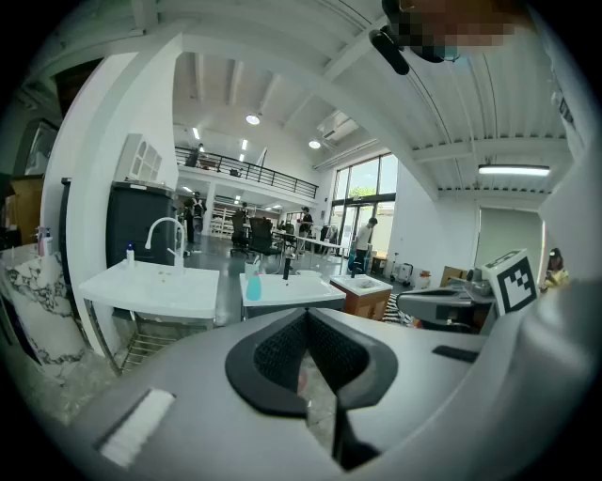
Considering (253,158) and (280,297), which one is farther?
(253,158)

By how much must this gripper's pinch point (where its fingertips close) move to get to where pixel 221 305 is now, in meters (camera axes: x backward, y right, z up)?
(-1.141, -0.810, -0.618)

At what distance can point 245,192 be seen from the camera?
5.657 m

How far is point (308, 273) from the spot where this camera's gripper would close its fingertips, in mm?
1466

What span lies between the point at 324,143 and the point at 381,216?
3.735 metres

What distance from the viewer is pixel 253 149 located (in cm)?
548.0

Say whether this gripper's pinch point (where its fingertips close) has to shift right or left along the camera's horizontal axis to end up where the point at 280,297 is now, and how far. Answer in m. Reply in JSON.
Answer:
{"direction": "left", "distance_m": 0.122}

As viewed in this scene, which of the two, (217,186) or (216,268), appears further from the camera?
(217,186)

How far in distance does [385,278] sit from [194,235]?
536.2 cm

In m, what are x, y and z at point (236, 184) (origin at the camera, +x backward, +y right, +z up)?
(-5.210, -2.581, 2.217)

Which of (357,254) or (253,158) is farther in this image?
(253,158)

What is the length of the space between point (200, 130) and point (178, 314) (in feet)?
22.251

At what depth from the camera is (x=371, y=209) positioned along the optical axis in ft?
15.467

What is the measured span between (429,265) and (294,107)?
6.498m

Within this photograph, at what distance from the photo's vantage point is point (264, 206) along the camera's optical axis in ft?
22.590

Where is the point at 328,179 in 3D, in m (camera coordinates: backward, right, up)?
(-6.212, 1.287, 2.770)

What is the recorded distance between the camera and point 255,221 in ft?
7.150

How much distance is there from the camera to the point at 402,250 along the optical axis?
338.4cm

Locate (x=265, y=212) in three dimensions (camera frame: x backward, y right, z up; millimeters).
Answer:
(-6824, -1735, 1329)

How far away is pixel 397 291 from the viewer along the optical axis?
2460 mm

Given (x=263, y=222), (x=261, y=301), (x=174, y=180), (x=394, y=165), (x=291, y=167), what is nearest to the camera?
(x=261, y=301)

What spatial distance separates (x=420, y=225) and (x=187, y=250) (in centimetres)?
555.1

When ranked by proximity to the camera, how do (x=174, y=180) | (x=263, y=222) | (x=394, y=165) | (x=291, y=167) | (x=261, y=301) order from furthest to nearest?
(x=291, y=167)
(x=394, y=165)
(x=174, y=180)
(x=263, y=222)
(x=261, y=301)

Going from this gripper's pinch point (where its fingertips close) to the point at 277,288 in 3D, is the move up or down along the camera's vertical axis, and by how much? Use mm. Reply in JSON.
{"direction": "down", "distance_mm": 263}

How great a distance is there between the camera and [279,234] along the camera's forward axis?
3791 mm

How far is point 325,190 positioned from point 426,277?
518.3cm

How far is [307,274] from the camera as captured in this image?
4.901 ft
